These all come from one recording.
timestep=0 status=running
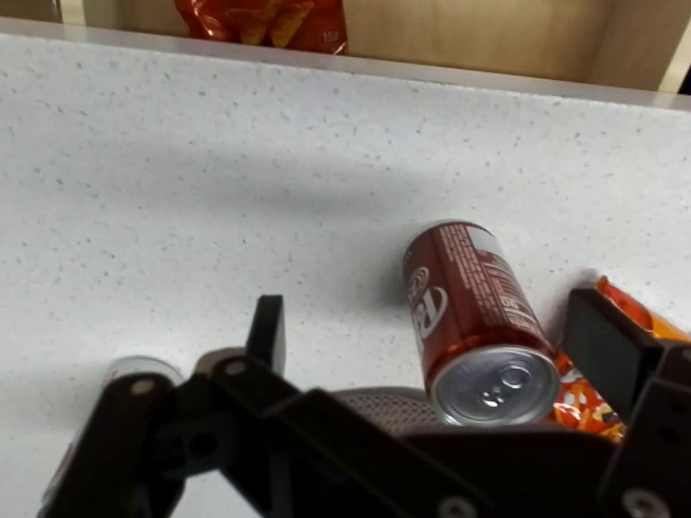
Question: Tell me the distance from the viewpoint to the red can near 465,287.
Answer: 9.5 in.

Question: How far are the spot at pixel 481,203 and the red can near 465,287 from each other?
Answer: 2.7 in.

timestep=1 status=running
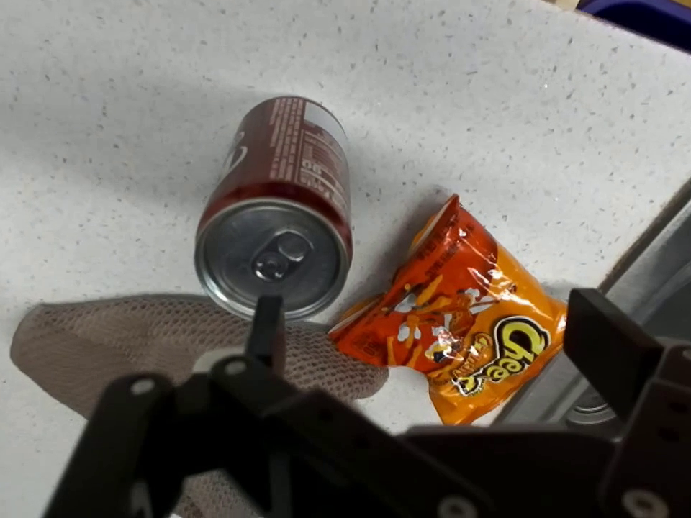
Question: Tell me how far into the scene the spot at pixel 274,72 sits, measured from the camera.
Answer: 9.7 in.

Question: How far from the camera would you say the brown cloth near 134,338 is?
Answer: 12.3 in.

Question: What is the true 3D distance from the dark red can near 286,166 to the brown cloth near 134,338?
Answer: 7.2 in.

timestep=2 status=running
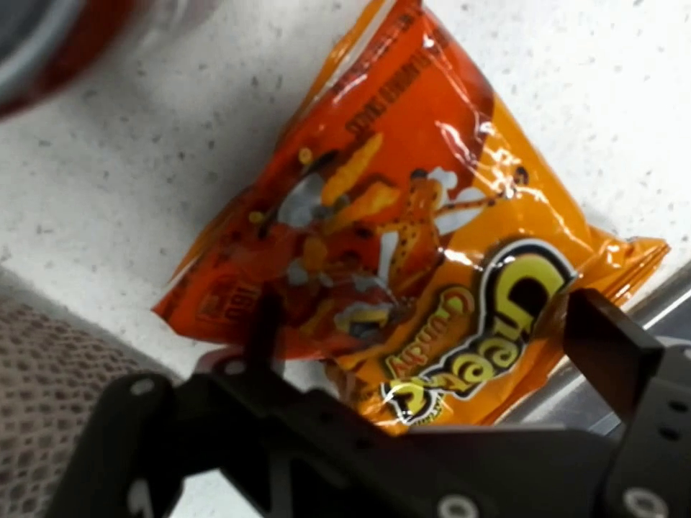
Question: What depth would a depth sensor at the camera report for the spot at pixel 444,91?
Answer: 5.0 in.

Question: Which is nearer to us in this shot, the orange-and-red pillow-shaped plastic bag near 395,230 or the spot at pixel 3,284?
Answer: The orange-and-red pillow-shaped plastic bag near 395,230.

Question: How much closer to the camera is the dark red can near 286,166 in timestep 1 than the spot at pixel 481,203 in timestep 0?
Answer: 4.2 in.

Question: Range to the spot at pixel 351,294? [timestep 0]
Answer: 12.8 in.

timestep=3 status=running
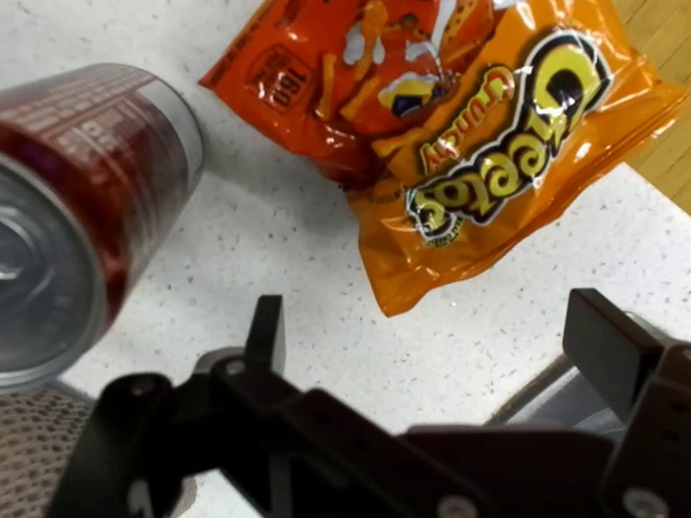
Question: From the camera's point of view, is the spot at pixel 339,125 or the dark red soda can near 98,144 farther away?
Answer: The spot at pixel 339,125.

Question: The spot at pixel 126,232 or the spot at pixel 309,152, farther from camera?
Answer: The spot at pixel 309,152.

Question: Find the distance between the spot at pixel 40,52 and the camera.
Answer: 6.8 in.

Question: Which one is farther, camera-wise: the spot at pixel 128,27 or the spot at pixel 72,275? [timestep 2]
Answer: The spot at pixel 72,275.

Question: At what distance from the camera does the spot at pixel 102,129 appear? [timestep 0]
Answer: 10.4 in.

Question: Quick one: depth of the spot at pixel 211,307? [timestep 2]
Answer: 5.8 in.

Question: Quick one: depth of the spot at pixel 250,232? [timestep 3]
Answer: 8.1 in.

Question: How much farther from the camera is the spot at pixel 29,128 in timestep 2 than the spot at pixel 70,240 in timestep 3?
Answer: 2.2 in.

